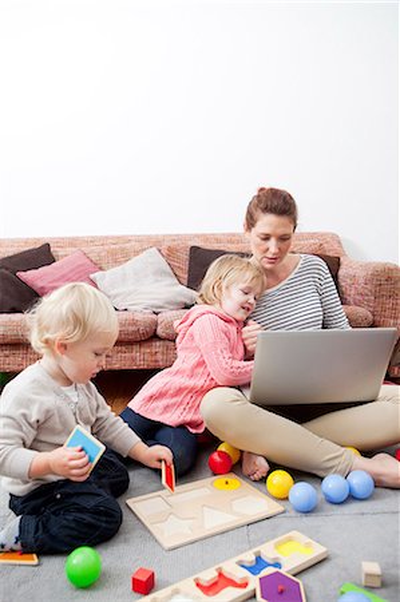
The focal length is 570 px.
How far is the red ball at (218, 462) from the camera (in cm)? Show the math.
Edges: (219, 450), (219, 475)
Physical span: about 6.6 cm
Span in the image = 475 - 450 = 25 px
Depth = focal length * physical span / span in the image = 570 * 6.6 / 25 = 150.5 cm
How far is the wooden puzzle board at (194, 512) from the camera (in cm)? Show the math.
Edges: (126, 501), (283, 511)
Physical span: about 36.1 cm
Span in the image = sqrt((283 - 126)^2 + (511 - 501)^2) = 157 px
Depth = focal length * physical span / span in the image = 570 * 36.1 / 157 = 131.1 cm
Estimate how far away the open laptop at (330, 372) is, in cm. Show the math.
Edges: (253, 368), (389, 364)
Physical span: about 33.9 cm
Span in the image = sqrt((389 - 253)^2 + (368 - 364)^2) = 136 px
Depth = focal length * physical span / span in the image = 570 * 33.9 / 136 = 142.1 cm
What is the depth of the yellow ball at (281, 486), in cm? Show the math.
Edges: (280, 469), (280, 500)
Physical span: about 7.3 cm
Span in the image = 500 - 469 = 31 px
Depth = focal length * physical span / span in the image = 570 * 7.3 / 31 = 134.2 cm
